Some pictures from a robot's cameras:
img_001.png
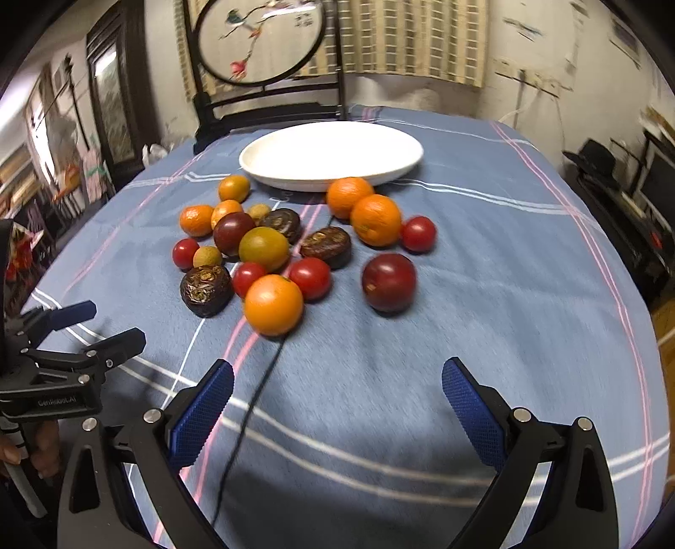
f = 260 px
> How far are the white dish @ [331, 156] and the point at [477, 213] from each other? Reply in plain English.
Roughly 22.4 cm in a straight line.
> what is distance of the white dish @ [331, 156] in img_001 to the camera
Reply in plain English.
About 35.4 cm.
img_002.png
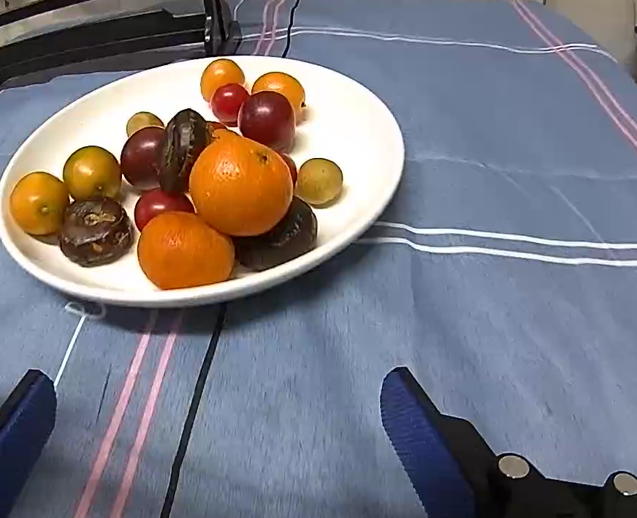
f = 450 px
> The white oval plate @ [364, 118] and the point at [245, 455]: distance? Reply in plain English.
About 21.8 cm, straight-line.
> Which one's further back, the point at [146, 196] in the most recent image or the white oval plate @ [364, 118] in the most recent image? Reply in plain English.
The white oval plate @ [364, 118] in the most recent image is the more distant one.
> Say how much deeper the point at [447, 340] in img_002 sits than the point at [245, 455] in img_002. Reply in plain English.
3.5 cm more distance.
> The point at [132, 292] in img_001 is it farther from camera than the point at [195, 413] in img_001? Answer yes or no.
Yes.
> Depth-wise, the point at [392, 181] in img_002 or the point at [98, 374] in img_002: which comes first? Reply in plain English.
Looks like the point at [98, 374] in img_002.
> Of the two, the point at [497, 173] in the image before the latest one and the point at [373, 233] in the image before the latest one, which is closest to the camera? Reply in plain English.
The point at [373, 233] in the image before the latest one is in front.
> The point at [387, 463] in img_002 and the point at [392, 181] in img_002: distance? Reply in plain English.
Somewhere around 13.4 cm.
